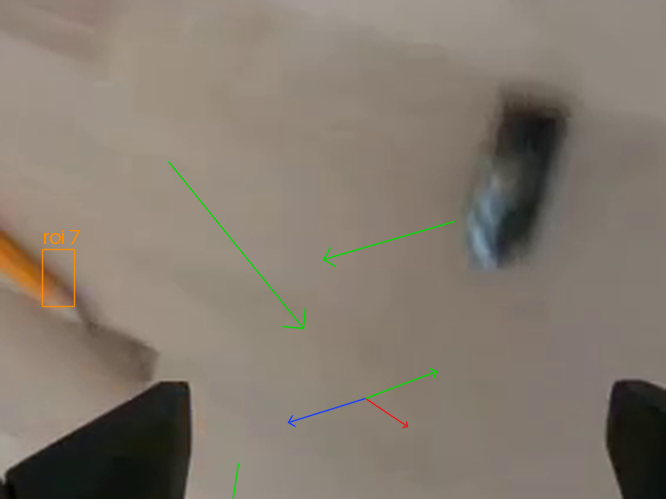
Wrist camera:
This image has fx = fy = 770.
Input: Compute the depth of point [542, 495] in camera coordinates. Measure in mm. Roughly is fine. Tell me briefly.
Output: That's 198mm.
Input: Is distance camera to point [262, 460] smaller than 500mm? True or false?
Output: true
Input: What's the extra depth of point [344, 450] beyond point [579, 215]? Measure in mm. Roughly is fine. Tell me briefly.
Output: Looks like 28mm.
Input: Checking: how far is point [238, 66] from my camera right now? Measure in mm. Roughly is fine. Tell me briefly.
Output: About 181mm from the camera.
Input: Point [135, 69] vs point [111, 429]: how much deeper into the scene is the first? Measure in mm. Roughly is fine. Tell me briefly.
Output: Point [135, 69] is 101mm farther back.
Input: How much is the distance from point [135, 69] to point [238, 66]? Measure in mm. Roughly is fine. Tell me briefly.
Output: Best guess: 26mm.
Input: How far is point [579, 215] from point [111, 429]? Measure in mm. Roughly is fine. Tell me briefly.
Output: Somewhere around 126mm.
